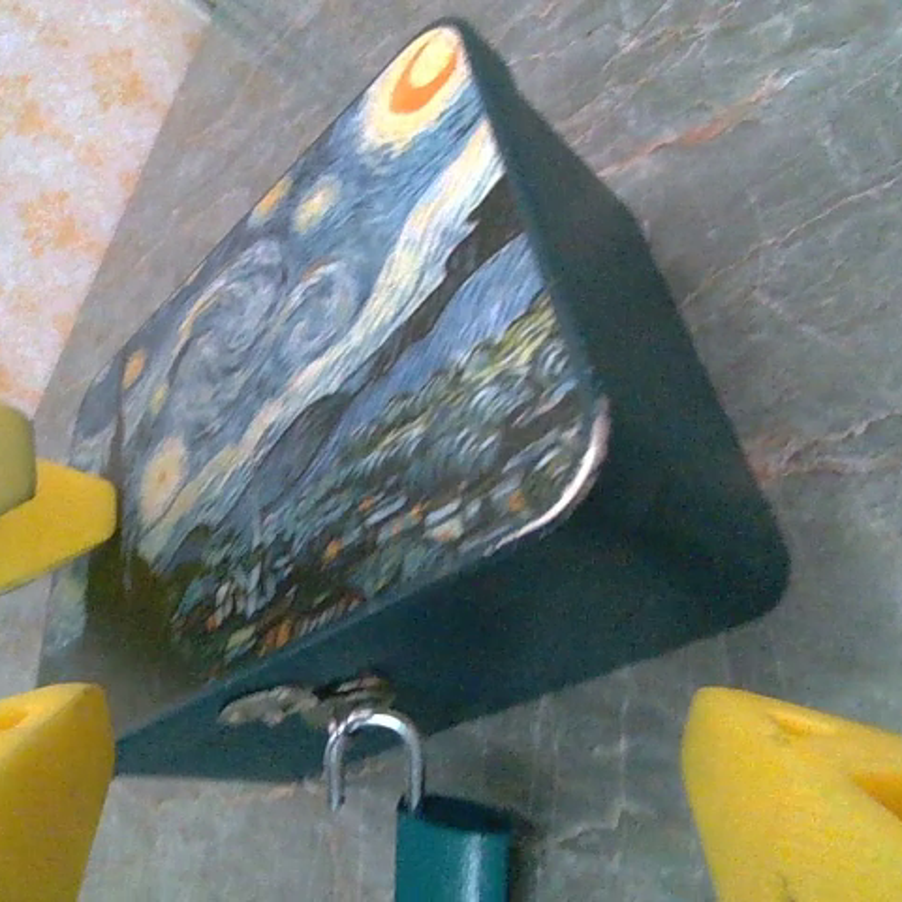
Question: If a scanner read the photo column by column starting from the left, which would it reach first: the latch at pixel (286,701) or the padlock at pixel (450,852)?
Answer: the latch

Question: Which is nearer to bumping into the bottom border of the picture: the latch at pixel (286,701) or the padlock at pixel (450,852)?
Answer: the padlock

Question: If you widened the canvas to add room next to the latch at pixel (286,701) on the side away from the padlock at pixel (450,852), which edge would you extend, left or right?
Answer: left

